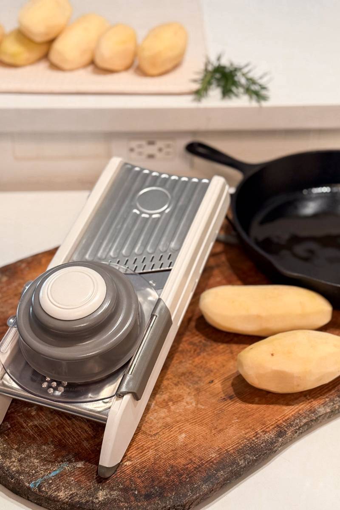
Measured from the camera, the raw potato at (263, 308) is 788 millimetres away.
The depth of the skillet handle is 958 millimetres.
Looking through the camera, the rosemary sprig at (230, 81) is about 985 millimetres away.
In camera coordinates, pixel (24, 429) has a depth of 733 millimetres.
Measured point to point, the slicer leg at (119, 431) and the rosemary sprig at (230, 81) are 485 millimetres apart.
